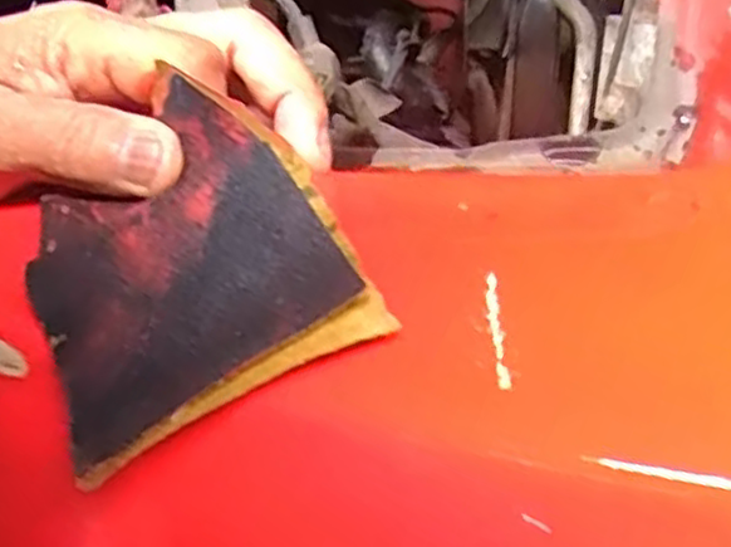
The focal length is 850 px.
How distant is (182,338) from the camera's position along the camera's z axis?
186 millimetres

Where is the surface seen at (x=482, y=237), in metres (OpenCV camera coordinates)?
(0.028, -0.009, 0.206)

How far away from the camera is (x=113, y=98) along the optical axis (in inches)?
9.57

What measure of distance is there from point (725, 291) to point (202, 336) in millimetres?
116

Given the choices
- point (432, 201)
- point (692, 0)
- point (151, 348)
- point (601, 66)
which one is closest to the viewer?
point (151, 348)

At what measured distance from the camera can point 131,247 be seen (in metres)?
0.199

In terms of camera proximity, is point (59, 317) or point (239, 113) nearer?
point (59, 317)

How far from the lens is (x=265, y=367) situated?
167mm

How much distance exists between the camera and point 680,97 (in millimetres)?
303

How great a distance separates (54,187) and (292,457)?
125 mm

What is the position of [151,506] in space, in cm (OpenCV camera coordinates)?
(-4.7, 5.1, 18.7)

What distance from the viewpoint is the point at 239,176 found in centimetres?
19.7

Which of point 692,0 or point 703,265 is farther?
point 692,0

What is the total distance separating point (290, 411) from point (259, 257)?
39mm

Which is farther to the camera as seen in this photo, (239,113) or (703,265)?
(239,113)

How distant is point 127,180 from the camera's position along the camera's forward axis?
0.233 m

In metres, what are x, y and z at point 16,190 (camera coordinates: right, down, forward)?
(-0.103, -0.024, 0.250)

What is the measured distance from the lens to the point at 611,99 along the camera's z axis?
335mm

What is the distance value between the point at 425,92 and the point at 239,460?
1.024 feet

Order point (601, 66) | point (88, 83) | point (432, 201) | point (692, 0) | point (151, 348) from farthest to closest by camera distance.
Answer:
point (601, 66)
point (692, 0)
point (88, 83)
point (432, 201)
point (151, 348)

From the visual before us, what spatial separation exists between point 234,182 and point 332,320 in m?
0.047

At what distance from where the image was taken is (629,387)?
0.197 meters

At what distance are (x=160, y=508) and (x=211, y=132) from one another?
3.88 inches
